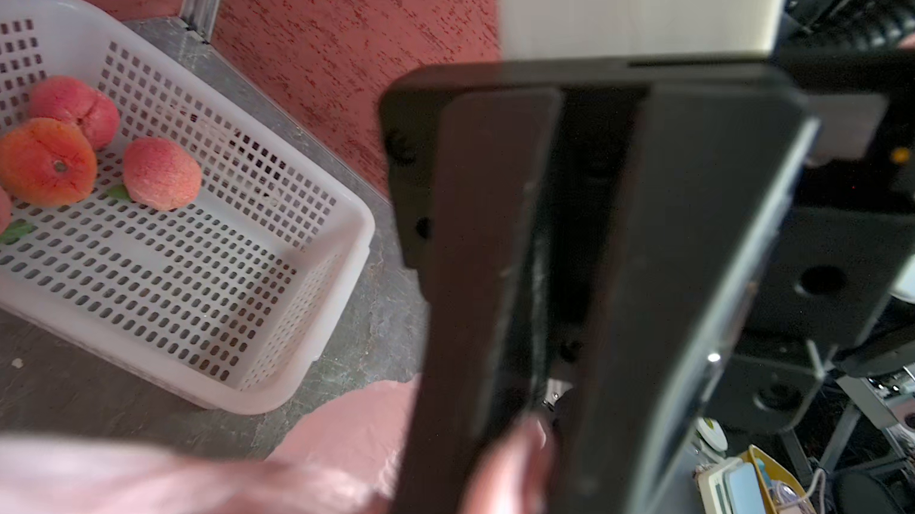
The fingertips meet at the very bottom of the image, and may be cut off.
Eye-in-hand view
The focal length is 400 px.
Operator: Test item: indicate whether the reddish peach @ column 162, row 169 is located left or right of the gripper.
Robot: left
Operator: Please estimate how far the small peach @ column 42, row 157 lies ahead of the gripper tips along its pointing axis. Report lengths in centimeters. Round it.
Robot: around 26 centimeters
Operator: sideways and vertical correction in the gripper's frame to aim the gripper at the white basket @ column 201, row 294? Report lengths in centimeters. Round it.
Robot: 24 centimeters to the left, 11 centimeters down
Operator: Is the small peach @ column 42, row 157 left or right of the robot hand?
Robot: left
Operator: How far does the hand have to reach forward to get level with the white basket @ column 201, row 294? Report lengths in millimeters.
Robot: around 282 millimeters
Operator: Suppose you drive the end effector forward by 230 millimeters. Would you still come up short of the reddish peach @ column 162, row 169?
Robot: yes
